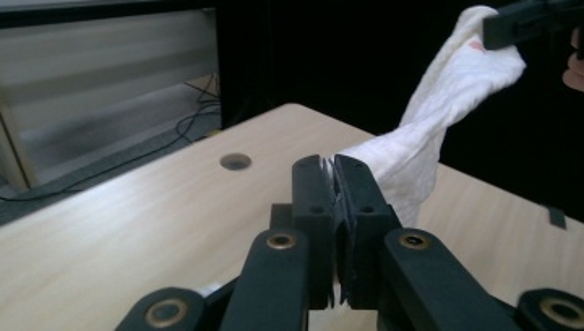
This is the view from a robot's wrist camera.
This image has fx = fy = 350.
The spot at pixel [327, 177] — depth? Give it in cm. Approximately 9.9 centimeters.
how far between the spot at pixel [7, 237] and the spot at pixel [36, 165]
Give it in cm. My estimate is 137.6 centimeters.
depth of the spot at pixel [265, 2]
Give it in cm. It's about 126.6 centimeters away.
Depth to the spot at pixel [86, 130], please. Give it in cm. Approximately 179.4 centimeters.
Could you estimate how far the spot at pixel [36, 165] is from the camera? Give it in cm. About 152.3 centimeters.
